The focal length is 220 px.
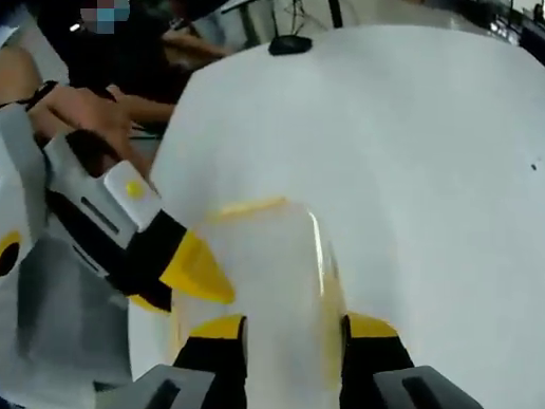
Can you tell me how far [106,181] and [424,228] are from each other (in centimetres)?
23.8

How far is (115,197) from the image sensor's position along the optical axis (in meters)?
0.078

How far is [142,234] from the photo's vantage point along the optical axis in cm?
9.0

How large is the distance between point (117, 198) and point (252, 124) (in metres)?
0.268

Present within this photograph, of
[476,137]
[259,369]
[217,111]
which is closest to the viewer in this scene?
[259,369]

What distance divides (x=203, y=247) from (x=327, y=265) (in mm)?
126

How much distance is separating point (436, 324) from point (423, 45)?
525 mm

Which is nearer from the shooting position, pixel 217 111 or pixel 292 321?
pixel 292 321

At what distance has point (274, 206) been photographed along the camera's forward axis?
0.788ft

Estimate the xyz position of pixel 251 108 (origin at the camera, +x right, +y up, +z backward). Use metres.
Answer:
(-0.035, 0.156, -0.339)

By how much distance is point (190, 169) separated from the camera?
317mm

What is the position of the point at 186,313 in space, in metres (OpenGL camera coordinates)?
(-0.099, -0.120, -0.216)

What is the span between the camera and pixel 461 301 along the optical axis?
13.2 cm

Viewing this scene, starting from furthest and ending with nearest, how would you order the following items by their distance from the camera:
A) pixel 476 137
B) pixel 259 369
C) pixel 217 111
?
1. pixel 217 111
2. pixel 476 137
3. pixel 259 369

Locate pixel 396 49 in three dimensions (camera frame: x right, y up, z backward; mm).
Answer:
(245, 325, -324)

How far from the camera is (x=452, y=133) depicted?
0.206m

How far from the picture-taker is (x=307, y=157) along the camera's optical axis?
0.838 feet

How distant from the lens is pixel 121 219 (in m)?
0.083

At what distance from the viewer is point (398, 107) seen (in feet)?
0.822

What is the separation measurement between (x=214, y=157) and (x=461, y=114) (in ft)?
1.197

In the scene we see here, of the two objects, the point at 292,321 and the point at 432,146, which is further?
the point at 432,146

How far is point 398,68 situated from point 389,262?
334mm

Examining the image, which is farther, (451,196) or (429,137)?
(429,137)
